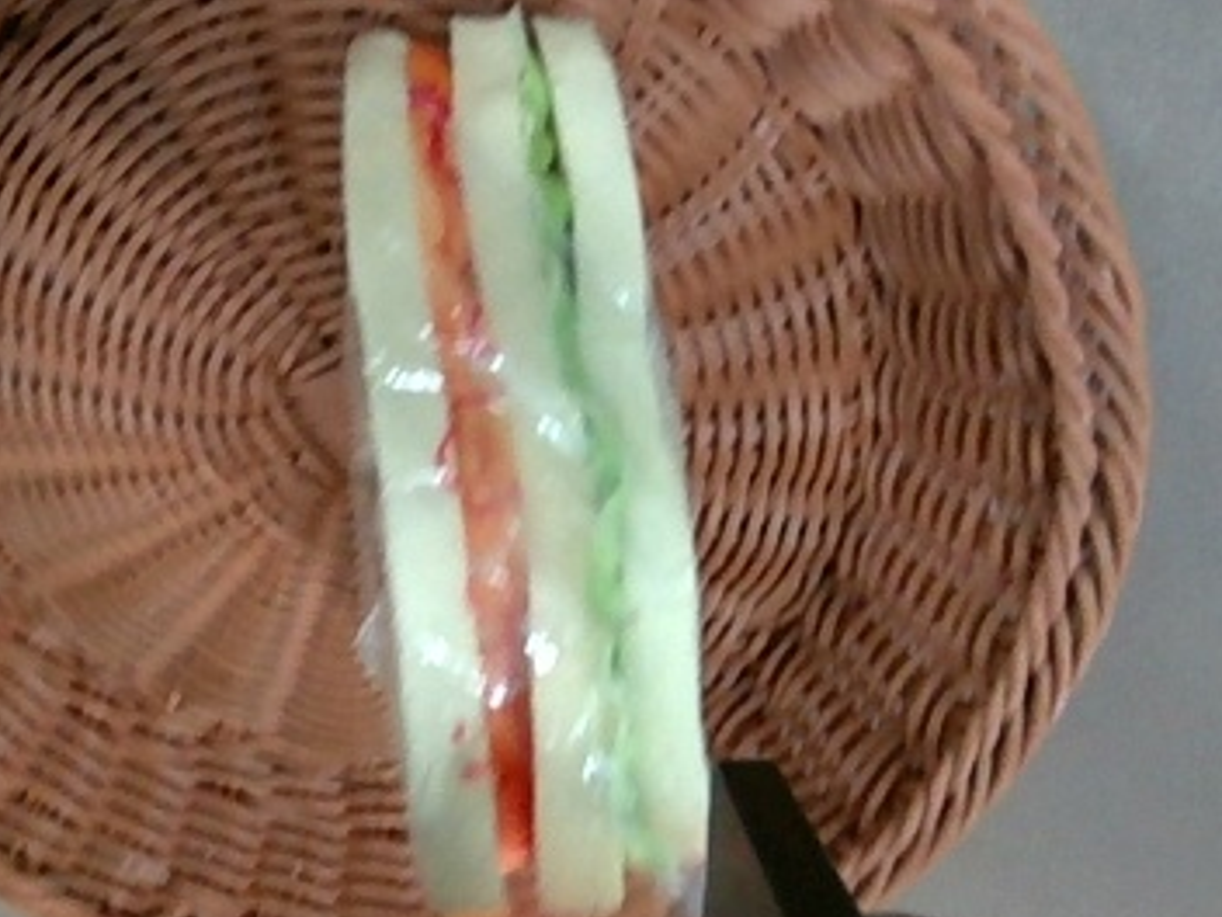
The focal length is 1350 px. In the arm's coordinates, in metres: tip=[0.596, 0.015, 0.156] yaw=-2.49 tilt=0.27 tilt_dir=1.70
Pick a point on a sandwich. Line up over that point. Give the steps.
Sandwich: at (536, 536)
Where the gripper would land: (389, 558)
Gap right in the image ~ 0.022 m
Gap up in the image ~ 0.003 m
Image right, in the arm's axes = (cos(yaw), sin(yaw)) = (cos(-2.49), sin(-2.49)) = (-0.795, -0.606)
Image up, in the arm's axes = (-sin(yaw), cos(yaw)) = (0.606, -0.795)
Move = gap right * image right + gap up * image up = 0.022 * (-0.795, -0.606) + 0.003 * (0.606, -0.795) = (-0.016, -0.016) m
New position = tip + move = (0.596, 0.015) + (-0.016, -0.016) = (0.580, -0.001) m
Distance to move = sqrt((-0.016)**2 + (-0.016)**2) = 0.023 m
Lined up already (within 0.02 m)? 0.023 >= 0.02, so no
